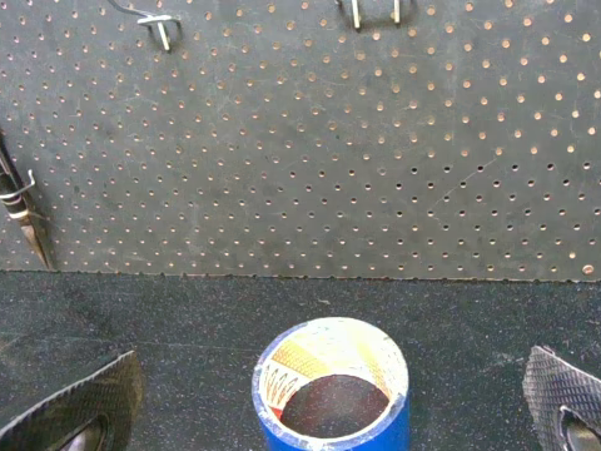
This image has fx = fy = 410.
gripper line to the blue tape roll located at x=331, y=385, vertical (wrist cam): Down 0.16 metres.
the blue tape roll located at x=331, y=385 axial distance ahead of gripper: 0.13 metres.
